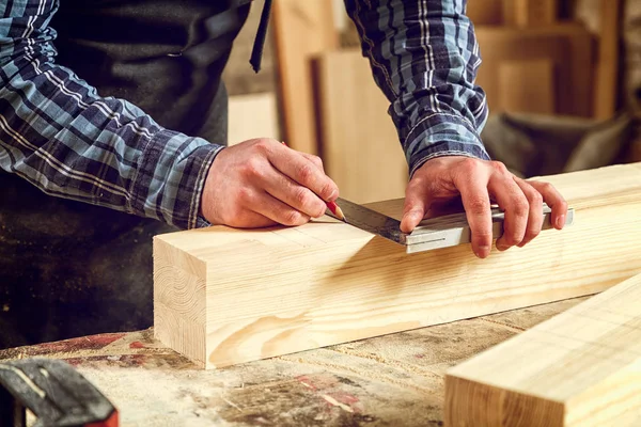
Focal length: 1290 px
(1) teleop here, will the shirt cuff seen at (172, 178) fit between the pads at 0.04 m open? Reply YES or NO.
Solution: NO
